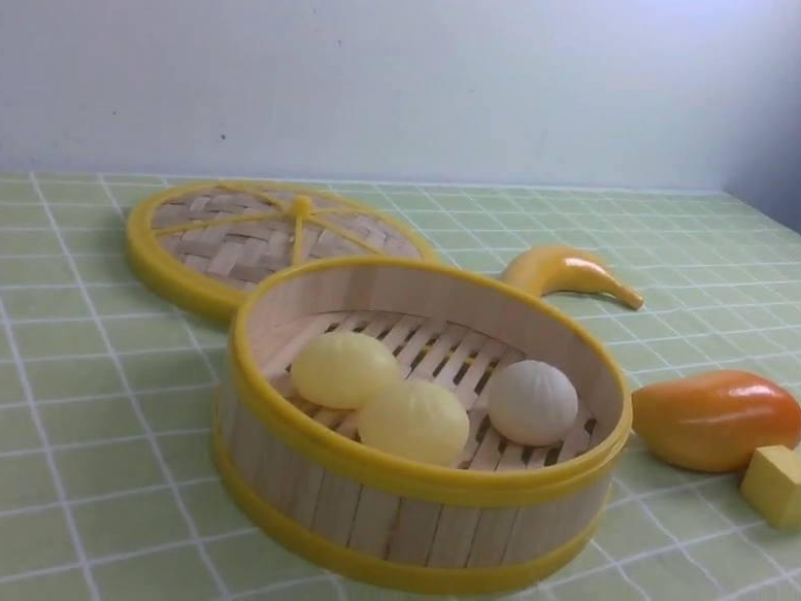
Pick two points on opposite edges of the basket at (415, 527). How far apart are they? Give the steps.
True size ≈ 19.4 cm
Opposite edges: (223, 382), (611, 471)
Size in the image = √((611 - 223)² + (471 - 382)²) = 398 px
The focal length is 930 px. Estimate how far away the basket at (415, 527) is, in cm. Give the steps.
Distance from the camera = focal length · true size / size in the image = 930 · 19.4 / 398 = 45.3 cm
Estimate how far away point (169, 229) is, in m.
0.641
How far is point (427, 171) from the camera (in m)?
0.915
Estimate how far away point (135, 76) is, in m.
0.726
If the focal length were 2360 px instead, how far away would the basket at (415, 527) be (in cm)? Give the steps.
Distance from the camera = focal length · true size / size in the image = 2360 · 19.4 / 398 = 115.0 cm
